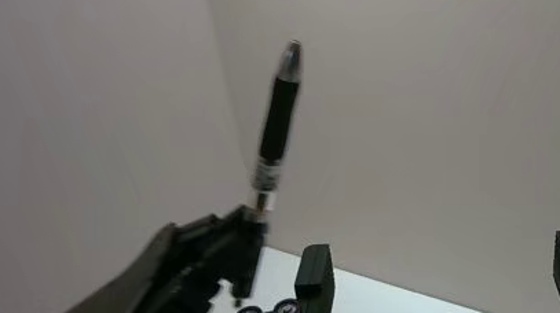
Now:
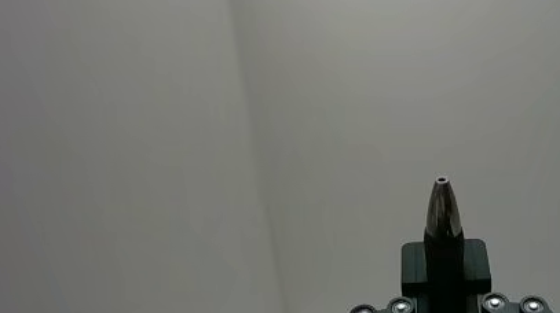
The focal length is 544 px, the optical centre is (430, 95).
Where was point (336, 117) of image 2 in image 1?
[305, 39]
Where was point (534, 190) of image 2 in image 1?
[487, 94]
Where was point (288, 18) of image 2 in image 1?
out of view
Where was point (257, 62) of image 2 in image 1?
out of view
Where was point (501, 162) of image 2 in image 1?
[458, 72]
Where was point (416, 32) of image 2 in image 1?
out of view
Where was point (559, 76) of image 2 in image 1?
out of view
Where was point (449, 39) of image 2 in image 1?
out of view
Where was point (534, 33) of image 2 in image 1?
out of view
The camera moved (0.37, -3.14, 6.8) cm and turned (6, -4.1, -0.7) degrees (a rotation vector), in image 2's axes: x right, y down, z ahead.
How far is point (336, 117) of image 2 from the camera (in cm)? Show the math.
Same point in image 1: (305, 39)
Lens distortion: small
With the camera's turn undone = (305, 39) rotated by (-6, 4.1, 0.7) degrees = (346, 95)
Shift in y = 95 - 117 = -22 px
Pixels from centre = 95 - 95 = 0 px
Depth = (focal length × move down - pixels from centre × move ahead) / shift = (544 × (-3.14) - 0 × 6.8) / (-22) = (-1708.16 - 0) / (-22) = -1708.16 / (-22) = 77.6 cm
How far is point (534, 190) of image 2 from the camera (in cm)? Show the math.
Same point in image 1: (487, 94)
Lens distortion: small
With the camera's turn undone = (487, 94) rotated by (-6, 4.1, 0.7) degrees = (527, 152)
Shift in y = 152 - 190 = -38 px
Pixels from centre = 152 - 95 = 57 px
Depth = (focal length × move down - pixels from centre × move ahead) / shift = (544 × (-3.14) - 57 × 6.8) / (-38) = (-1708.16 - 387.6) / (-38) = -2095.76 / (-38) = 55.2 cm
